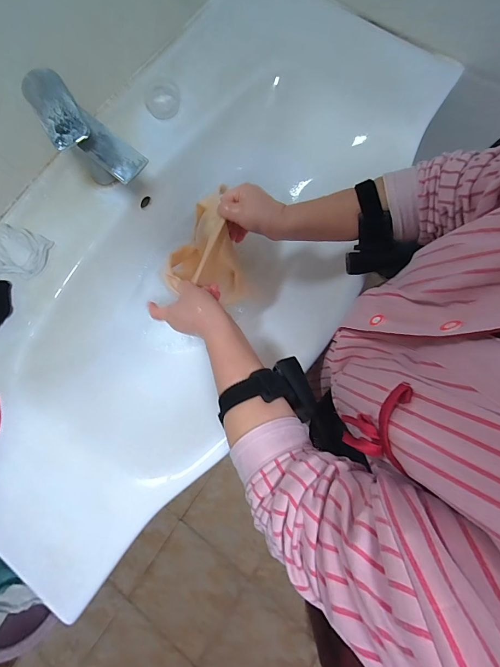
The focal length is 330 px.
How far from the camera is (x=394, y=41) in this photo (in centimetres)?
52.6

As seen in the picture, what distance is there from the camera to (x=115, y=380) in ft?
1.742

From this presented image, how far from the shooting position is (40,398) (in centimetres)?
47.9

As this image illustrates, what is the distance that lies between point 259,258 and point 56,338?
37.5cm

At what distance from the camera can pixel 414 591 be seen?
0.190 meters

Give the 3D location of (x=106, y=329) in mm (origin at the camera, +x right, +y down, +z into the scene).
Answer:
(-246, -15, 541)

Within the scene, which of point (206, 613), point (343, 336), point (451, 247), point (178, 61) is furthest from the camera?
point (206, 613)

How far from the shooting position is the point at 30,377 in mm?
479

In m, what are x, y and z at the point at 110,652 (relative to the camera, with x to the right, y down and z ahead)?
(-0.511, 1.103, 1.330)

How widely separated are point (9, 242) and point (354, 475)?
502 mm

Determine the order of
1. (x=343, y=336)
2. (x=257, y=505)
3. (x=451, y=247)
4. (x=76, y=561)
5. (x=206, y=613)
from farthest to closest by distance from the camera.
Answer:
(x=206, y=613)
(x=76, y=561)
(x=343, y=336)
(x=257, y=505)
(x=451, y=247)

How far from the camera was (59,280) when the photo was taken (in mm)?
496

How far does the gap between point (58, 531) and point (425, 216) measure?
1.928 feet

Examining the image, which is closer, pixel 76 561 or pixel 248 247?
pixel 76 561

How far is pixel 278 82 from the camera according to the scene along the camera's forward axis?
1.829 feet

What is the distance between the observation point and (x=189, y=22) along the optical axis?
500 mm

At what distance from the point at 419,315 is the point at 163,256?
445 mm

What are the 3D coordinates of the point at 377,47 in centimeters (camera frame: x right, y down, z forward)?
(22.5, -51.5, 53.1)

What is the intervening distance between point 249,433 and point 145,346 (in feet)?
1.036

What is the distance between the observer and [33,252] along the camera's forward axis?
441 mm

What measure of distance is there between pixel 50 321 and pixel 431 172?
54.8 centimetres

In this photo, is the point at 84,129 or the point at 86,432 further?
the point at 86,432

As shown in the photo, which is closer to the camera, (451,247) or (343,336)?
(451,247)
